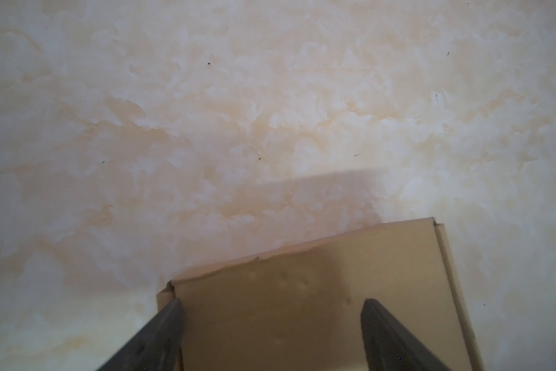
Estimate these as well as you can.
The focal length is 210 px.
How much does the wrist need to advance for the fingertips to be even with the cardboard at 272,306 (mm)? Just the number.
7

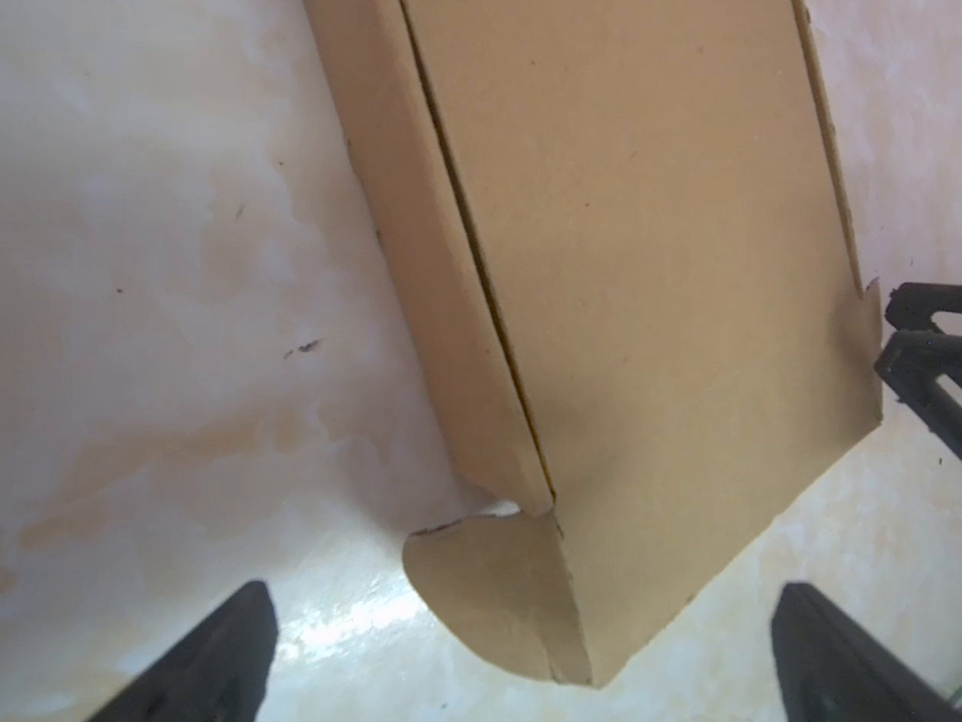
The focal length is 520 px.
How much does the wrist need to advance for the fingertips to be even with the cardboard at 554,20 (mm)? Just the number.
79

